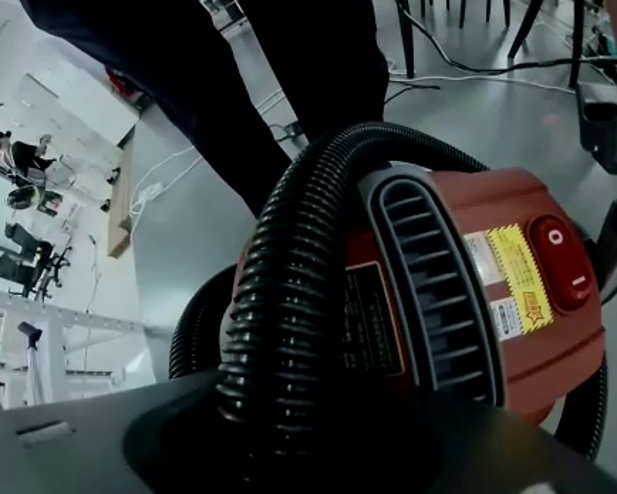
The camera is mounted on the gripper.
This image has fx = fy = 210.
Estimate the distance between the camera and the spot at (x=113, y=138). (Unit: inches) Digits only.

96.9

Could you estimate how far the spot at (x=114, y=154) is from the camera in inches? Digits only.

88.4

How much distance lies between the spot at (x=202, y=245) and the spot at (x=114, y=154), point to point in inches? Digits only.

120.5

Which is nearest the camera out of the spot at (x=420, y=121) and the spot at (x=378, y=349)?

spot at (x=378, y=349)

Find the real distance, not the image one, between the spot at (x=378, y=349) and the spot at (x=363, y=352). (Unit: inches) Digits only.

0.3

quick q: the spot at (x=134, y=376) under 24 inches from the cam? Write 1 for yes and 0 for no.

0

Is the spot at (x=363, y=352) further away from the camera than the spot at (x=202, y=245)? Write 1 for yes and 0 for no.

0

